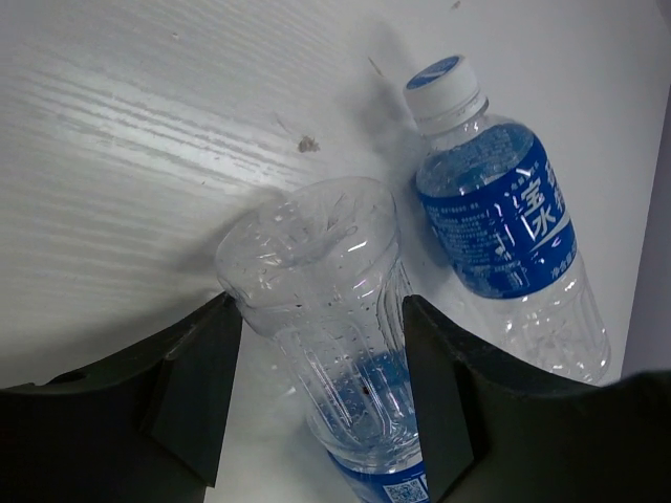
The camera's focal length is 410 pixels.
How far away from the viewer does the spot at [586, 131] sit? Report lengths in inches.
14.1in.
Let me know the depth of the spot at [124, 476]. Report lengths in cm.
7.0cm.
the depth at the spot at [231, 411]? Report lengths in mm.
164mm.
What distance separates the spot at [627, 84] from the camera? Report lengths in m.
0.413m.
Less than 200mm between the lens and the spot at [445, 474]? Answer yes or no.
Yes.
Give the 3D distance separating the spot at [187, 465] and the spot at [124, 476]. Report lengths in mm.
26mm.
